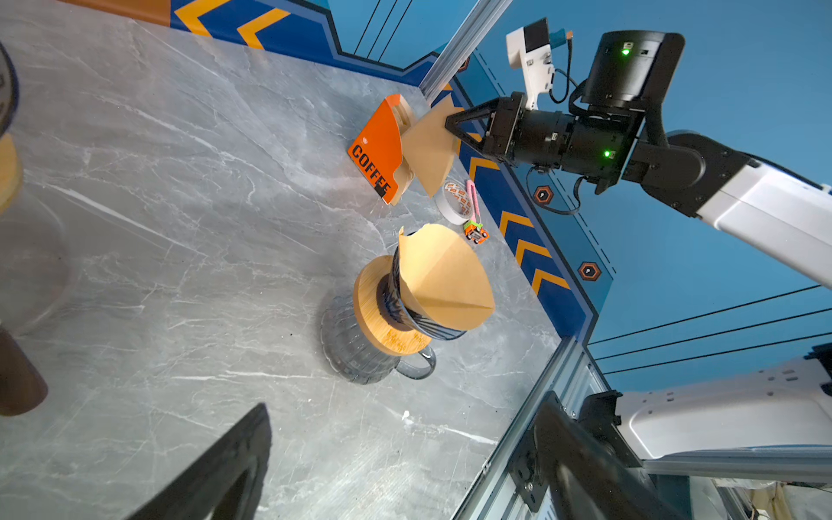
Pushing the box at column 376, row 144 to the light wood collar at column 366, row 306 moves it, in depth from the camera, closer
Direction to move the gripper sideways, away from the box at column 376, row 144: right.
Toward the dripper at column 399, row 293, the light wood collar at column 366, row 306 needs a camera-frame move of 3.2 centimeters to the right, 1.7 centimeters up and 4.5 centimeters back.
